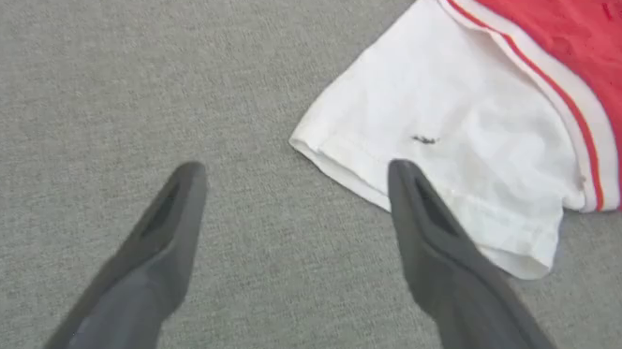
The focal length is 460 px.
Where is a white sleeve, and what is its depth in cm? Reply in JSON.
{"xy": [431, 102], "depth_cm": 22.0}
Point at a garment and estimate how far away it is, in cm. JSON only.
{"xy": [581, 88], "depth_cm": 20.1}
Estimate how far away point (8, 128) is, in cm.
20.6
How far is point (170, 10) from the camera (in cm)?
24.4
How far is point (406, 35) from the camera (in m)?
0.240
